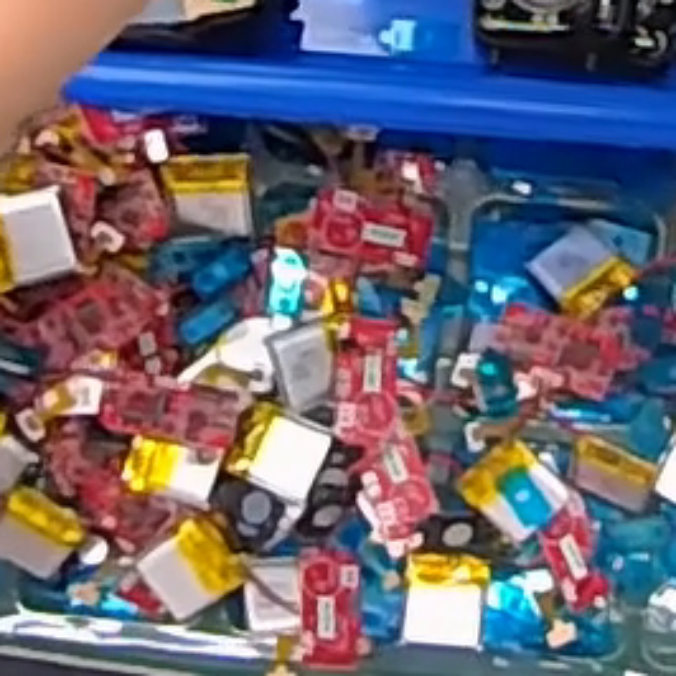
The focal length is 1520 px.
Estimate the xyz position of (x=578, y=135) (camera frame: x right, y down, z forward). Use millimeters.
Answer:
(55, -46, 352)

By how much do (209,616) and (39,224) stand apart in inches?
3.79

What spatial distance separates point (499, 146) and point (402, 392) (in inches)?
2.41

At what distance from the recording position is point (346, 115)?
1.138ft

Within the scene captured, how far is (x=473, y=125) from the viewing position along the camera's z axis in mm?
351

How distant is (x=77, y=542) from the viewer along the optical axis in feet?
1.15

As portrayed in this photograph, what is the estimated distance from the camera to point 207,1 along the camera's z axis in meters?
0.34

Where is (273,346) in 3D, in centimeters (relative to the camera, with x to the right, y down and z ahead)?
(-1.4, 0.2, 34.6)

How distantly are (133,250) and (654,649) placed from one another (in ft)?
0.50

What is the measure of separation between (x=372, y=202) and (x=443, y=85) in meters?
0.03

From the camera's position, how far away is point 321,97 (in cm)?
34.5

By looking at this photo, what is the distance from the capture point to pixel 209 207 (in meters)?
0.34

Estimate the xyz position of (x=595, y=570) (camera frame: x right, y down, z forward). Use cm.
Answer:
(6.0, 5.4, 35.2)

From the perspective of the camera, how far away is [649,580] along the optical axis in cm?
35.4

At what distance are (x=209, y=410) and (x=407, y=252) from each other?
0.06m

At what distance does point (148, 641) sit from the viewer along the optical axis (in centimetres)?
35.0

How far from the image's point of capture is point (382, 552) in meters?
0.35
